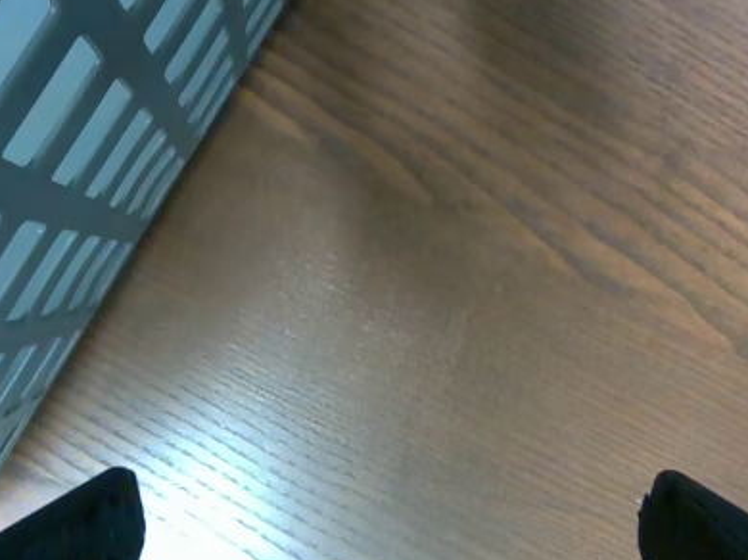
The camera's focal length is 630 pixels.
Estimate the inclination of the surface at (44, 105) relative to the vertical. 4 degrees.
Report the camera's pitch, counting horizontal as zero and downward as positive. 85 degrees.
